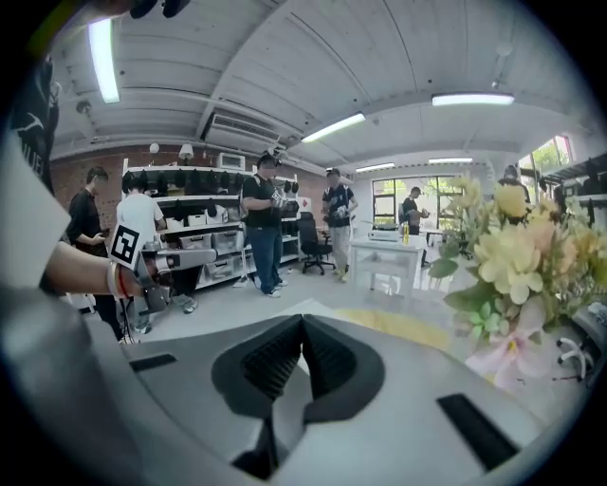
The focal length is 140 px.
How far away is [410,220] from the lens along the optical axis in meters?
2.648

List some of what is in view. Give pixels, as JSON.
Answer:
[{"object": "flowers", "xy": [512, 256]}]

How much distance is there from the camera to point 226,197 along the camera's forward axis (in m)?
2.090

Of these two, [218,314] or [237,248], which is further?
[237,248]

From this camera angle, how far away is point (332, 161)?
451.9 cm

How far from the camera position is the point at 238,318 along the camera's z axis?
1514 mm

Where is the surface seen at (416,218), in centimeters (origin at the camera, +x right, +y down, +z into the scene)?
(235.9, -52.6, 257.2)

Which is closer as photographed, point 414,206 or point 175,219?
point 175,219

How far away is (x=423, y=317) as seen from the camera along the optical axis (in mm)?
1257

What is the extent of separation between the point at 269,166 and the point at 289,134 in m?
1.835

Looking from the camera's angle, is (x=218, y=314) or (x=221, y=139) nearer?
(x=218, y=314)

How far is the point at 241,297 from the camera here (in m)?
1.966

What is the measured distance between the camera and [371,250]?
1177mm

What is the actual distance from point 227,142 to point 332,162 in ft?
11.270

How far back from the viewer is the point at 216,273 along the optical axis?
2124mm

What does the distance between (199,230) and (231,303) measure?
130.3 centimetres

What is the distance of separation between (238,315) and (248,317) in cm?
13.7

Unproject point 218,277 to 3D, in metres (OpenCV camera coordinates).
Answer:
(-1.482, 0.580, 2.163)
